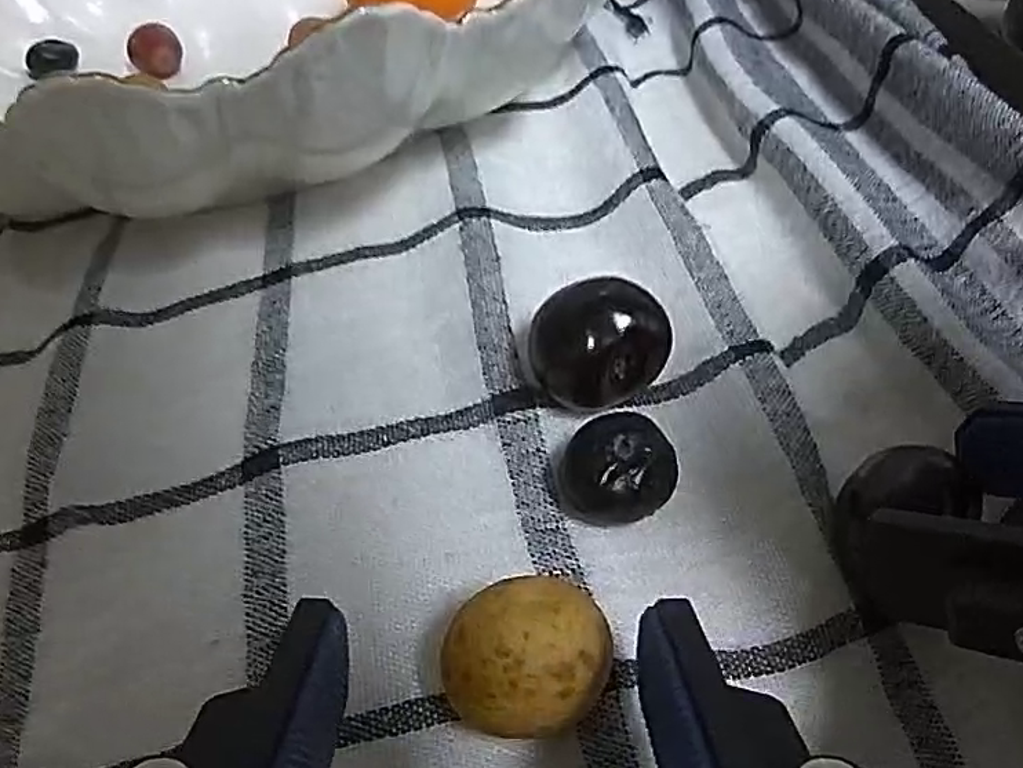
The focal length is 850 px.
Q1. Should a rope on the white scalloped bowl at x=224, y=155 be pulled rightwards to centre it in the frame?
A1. Yes.

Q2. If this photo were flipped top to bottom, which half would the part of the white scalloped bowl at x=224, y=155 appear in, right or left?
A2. Left.

